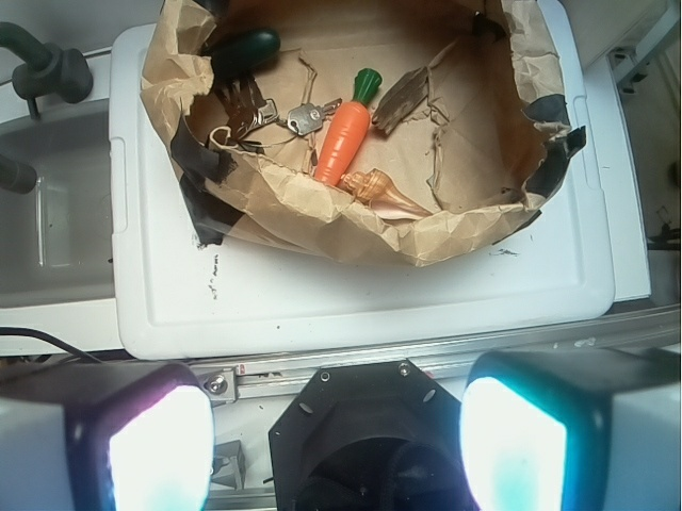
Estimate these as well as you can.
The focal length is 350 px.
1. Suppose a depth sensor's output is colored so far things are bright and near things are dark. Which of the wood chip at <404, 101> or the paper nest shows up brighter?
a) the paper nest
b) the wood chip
b
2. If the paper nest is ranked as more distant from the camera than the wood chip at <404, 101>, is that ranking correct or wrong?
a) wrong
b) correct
a
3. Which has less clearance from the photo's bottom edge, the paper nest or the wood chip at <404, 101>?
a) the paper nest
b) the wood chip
a
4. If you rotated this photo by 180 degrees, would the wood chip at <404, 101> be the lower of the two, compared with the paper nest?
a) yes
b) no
a
